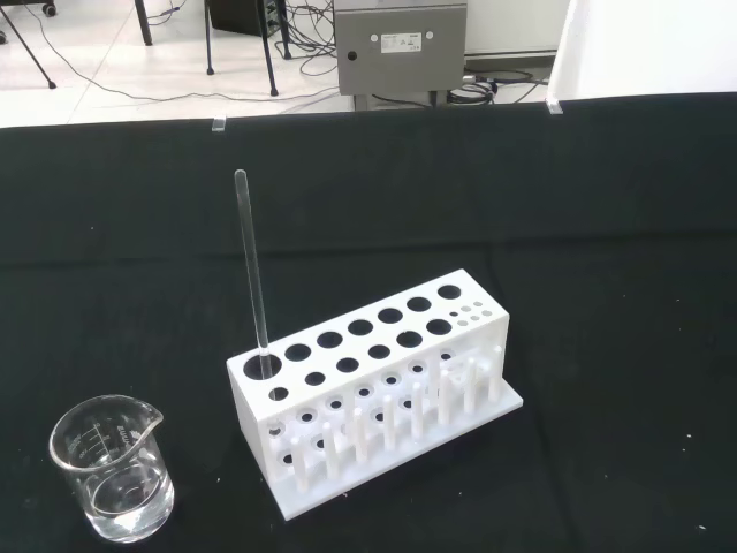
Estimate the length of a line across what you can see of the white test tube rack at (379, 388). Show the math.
Actual size ≈ 13.3 cm
Edge pixels: (346, 314), (414, 456)
Size in the image = √((414 − 346)² + (456 − 314)²) = 157 px
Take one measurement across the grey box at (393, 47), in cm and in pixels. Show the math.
Actual size ≈ 40.6 cm
Edge pixels: (336, 47), (463, 47)
Size in the image = 463 − 336 = 127 px
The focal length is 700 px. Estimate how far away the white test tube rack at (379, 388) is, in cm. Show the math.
Depth = focal length × actual size ÷ size in the image = 700 × 13.3 ÷ 157 = 59.3 cm
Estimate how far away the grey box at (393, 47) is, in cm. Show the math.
Depth = focal length × actual size ÷ size in the image = 700 × 40.6 ÷ 127 = 223.8 cm
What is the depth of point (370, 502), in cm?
56.3
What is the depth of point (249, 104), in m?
2.537
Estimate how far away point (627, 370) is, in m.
0.663
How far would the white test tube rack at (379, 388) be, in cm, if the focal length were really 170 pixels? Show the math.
Depth = focal length × actual size ÷ size in the image = 170 × 13.3 ÷ 157 = 14.4 cm
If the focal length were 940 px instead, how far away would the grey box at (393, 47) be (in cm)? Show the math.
Depth = focal length × actual size ÷ size in the image = 940 × 40.6 ÷ 127 = 300.5 cm
